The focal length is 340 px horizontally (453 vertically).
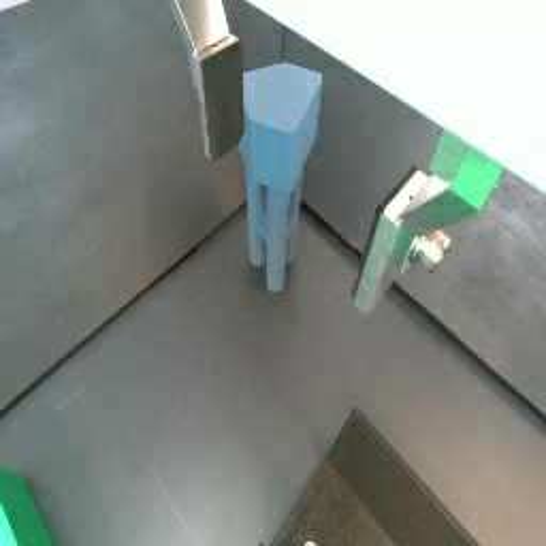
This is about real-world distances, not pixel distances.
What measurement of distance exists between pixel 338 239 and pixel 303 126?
158 mm

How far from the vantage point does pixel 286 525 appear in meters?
0.239

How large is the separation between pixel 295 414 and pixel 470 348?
0.165 meters

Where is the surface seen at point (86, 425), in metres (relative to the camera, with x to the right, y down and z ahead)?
(-0.151, 0.095, 0.278)

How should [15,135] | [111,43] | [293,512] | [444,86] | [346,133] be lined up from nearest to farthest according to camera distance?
[444,86], [293,512], [15,135], [111,43], [346,133]

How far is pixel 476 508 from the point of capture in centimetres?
25.1

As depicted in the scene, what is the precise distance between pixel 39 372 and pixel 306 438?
0.234 metres

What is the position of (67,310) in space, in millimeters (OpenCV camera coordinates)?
(-179, 23, 297)

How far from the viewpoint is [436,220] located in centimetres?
9.7

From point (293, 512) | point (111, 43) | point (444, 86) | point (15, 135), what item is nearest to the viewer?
point (444, 86)

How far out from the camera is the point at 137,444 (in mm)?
271

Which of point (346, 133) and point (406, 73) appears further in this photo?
point (346, 133)

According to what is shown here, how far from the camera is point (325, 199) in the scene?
37.1 centimetres

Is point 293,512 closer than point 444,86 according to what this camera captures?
No

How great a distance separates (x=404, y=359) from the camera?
1.008ft

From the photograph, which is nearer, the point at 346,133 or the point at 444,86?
the point at 444,86

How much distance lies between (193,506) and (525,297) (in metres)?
0.301

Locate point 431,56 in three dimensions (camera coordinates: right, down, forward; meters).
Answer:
(0.033, -0.033, 0.066)

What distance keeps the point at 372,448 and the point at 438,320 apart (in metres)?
0.139

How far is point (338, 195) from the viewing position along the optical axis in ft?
1.193

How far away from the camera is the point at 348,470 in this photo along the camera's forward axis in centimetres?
25.0

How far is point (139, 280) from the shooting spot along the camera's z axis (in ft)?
1.079

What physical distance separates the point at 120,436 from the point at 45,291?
116 mm
